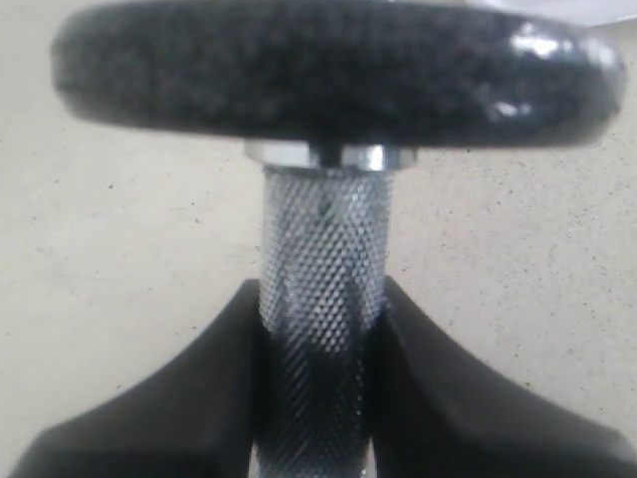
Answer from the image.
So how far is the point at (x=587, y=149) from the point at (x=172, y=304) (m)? 0.180 meters.
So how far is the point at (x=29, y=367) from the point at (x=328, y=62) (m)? 0.188 meters.
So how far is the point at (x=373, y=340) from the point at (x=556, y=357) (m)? 0.126 meters.
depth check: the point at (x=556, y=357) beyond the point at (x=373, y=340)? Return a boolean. True
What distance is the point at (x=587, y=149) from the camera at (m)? 0.205 meters.
